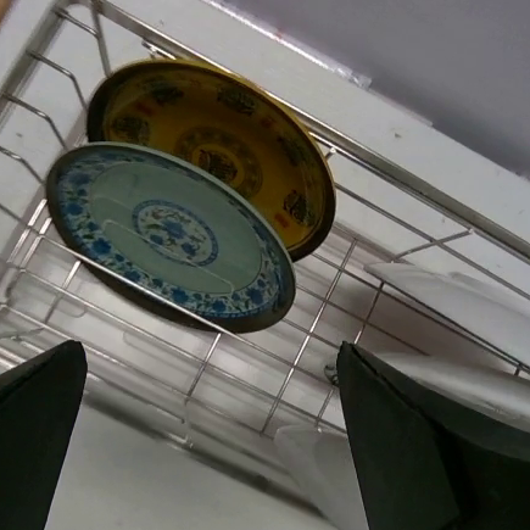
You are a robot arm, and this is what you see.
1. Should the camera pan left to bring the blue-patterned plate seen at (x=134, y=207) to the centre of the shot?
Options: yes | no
yes
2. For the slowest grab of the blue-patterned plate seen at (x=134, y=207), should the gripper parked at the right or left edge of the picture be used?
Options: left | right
right
